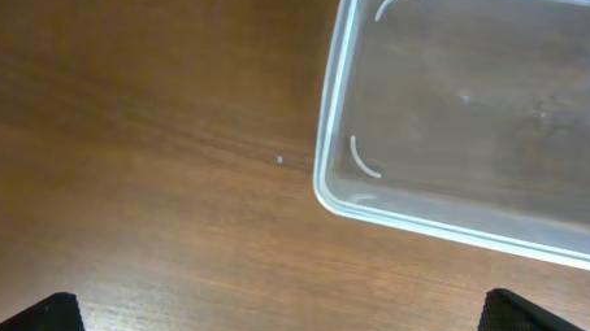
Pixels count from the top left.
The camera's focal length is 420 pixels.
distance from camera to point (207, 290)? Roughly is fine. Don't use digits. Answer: Thirty-five centimetres.
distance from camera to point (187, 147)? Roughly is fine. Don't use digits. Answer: Thirty-five centimetres.
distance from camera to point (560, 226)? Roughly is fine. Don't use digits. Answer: Thirty-two centimetres.
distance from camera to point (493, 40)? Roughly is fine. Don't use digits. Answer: Thirty-two centimetres.
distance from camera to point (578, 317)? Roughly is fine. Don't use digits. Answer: Thirty-three centimetres.
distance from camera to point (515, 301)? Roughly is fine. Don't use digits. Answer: Nine centimetres.
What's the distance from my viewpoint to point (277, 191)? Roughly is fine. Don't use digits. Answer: Thirty-five centimetres.
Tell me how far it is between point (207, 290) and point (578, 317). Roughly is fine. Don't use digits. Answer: Twenty-nine centimetres.
